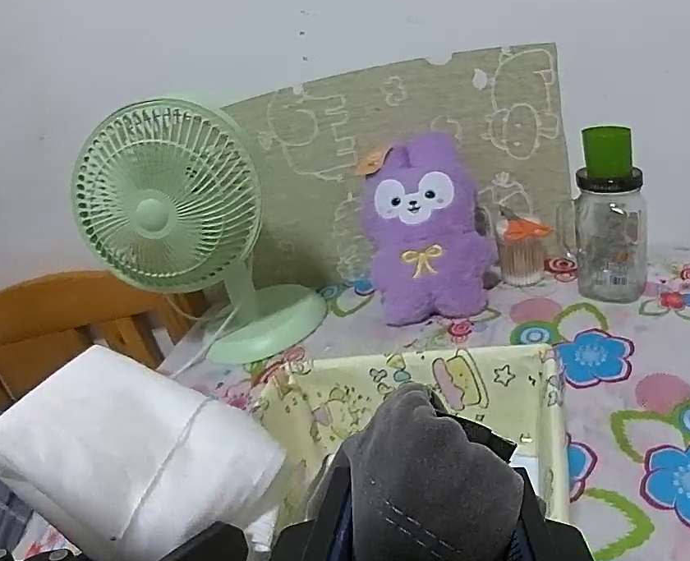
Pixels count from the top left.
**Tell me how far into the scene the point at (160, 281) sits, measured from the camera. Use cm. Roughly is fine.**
52 cm

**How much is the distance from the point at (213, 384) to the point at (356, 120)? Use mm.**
363 mm

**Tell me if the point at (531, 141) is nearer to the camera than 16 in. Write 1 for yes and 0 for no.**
0

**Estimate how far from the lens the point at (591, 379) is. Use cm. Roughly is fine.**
39 cm

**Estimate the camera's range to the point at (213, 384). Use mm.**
565 mm

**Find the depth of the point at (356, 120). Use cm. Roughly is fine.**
62 cm

